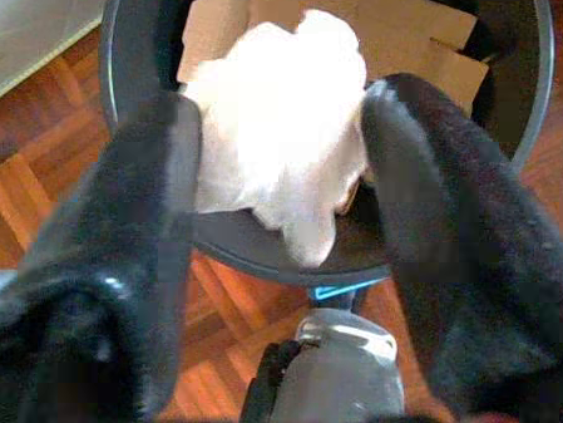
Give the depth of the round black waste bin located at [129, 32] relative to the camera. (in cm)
36.0 centimeters

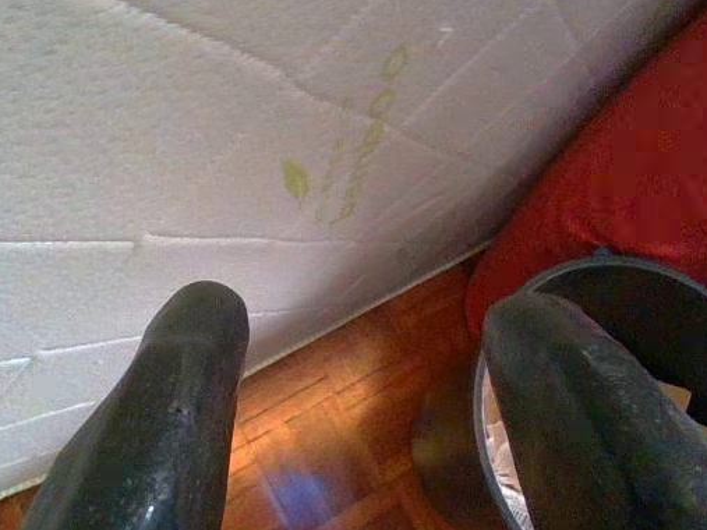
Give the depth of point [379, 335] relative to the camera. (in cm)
71.7 centimeters

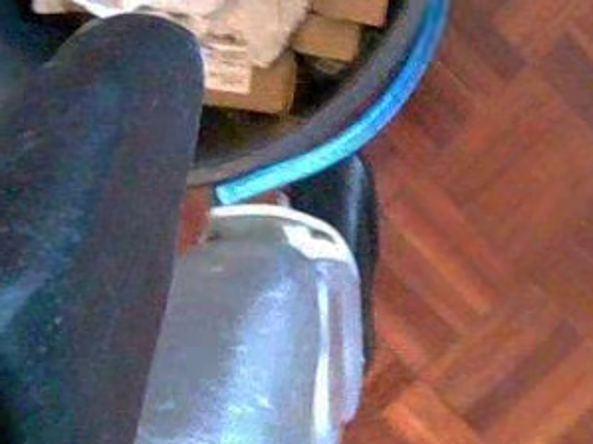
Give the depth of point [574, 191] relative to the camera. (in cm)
59.7 centimeters

